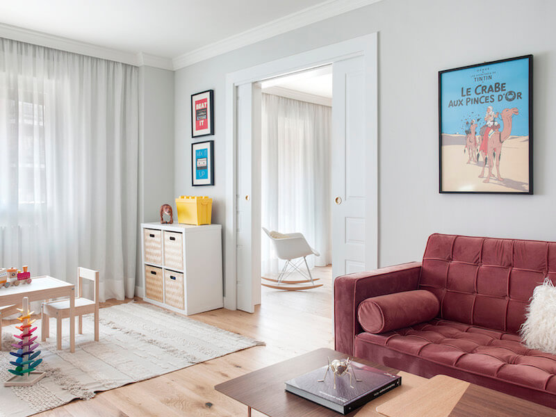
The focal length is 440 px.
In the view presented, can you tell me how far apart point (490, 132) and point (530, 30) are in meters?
0.59

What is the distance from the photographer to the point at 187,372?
276 centimetres

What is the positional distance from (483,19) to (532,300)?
5.47ft

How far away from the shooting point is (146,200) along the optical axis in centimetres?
480

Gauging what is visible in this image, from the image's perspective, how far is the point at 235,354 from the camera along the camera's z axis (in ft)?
10.0

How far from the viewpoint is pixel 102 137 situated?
4.55 m

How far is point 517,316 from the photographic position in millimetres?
2217

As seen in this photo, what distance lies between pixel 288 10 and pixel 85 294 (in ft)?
11.0

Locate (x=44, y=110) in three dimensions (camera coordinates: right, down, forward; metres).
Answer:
(-2.23, -0.94, 4.18)

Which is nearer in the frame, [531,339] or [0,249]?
[531,339]

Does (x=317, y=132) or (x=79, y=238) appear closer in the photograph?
(x=79, y=238)

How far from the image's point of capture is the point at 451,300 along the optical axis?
247cm

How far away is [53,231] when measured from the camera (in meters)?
4.23

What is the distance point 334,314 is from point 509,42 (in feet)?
6.11

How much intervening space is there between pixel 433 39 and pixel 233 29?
6.28 feet

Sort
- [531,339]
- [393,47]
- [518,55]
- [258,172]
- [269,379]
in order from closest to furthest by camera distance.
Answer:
[269,379] < [531,339] < [518,55] < [393,47] < [258,172]

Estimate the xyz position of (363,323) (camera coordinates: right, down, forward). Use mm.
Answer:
(433, 585, 2234)

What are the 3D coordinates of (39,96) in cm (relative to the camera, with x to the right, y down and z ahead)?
(-226, -106, 416)

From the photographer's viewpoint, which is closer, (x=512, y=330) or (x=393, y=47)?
(x=512, y=330)

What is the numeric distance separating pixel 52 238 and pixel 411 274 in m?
3.38

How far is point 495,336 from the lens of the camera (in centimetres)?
216

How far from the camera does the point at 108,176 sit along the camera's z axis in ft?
15.3

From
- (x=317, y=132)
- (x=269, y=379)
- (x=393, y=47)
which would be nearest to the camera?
(x=269, y=379)
